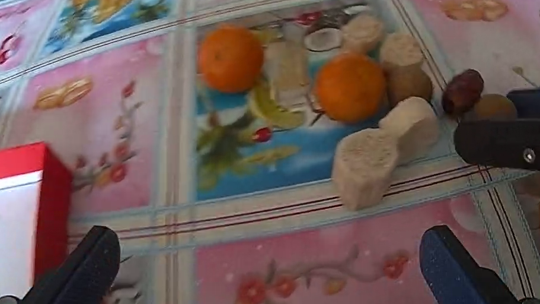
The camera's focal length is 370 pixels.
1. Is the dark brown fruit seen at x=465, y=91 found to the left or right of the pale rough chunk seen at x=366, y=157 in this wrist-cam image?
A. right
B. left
A.
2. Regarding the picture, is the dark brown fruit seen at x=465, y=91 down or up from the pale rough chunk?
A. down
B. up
B.
